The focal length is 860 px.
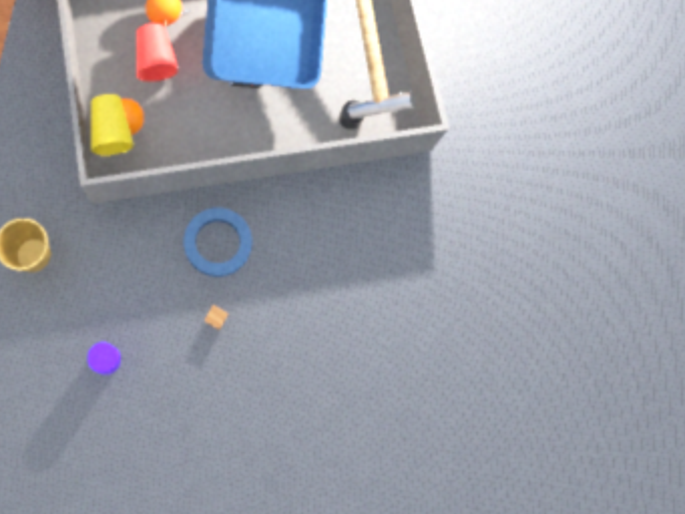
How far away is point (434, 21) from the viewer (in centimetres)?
158.3

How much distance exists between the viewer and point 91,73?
1.467 m

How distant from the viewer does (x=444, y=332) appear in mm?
1479

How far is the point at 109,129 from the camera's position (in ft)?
4.361

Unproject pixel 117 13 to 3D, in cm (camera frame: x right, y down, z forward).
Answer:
(-40.7, -44.3, 149.5)

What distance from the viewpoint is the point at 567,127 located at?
1.579 meters

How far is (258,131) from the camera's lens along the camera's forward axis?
4.897 ft

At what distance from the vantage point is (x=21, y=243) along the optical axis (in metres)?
1.389

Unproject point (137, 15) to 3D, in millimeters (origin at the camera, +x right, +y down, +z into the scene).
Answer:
(-370, -440, 1500)

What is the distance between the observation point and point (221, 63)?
53.28 inches

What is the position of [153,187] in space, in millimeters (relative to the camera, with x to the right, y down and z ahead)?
(-315, -115, 1408)

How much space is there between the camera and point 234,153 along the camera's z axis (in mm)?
1479
